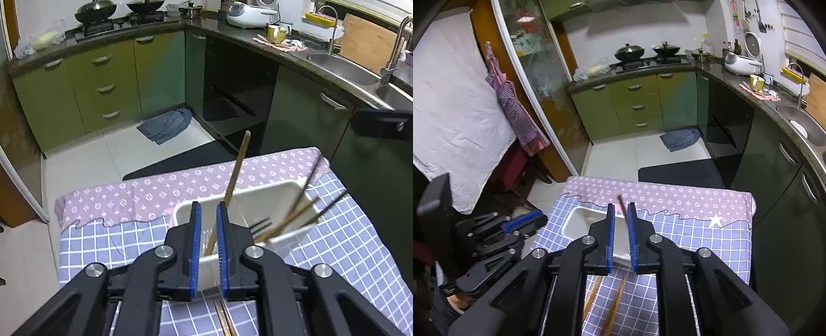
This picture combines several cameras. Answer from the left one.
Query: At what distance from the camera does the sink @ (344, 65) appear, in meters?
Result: 0.862
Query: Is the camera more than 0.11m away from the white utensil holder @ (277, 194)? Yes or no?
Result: Yes
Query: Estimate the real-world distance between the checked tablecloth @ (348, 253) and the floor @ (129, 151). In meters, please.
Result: 1.538
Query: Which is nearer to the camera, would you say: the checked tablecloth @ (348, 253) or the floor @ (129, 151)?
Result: checked tablecloth
